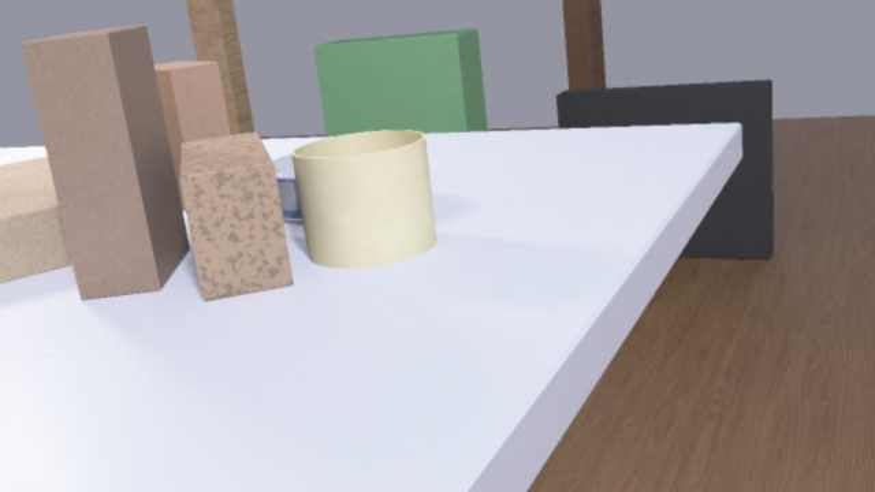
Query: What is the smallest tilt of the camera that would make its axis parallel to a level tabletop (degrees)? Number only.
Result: 16
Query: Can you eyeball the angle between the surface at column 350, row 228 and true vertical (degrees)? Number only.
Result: 1
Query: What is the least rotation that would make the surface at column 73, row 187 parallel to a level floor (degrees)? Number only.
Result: 90
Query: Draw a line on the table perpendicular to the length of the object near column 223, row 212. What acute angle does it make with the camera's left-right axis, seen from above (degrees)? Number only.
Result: 13
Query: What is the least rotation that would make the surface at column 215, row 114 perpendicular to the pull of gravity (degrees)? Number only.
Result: 90
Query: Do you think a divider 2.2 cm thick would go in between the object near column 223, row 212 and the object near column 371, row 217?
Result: No
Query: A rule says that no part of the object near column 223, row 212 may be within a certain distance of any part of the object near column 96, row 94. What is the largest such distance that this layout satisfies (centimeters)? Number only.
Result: 0.6
